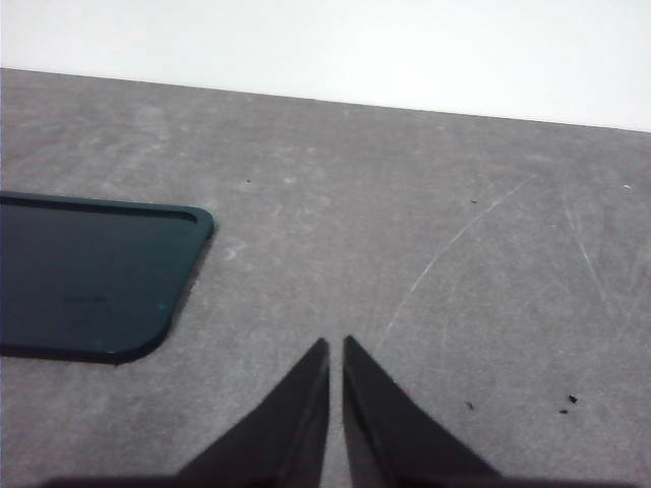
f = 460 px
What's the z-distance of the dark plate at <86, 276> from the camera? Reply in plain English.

The dark plate at <86, 276> is at a depth of 30.7 cm.

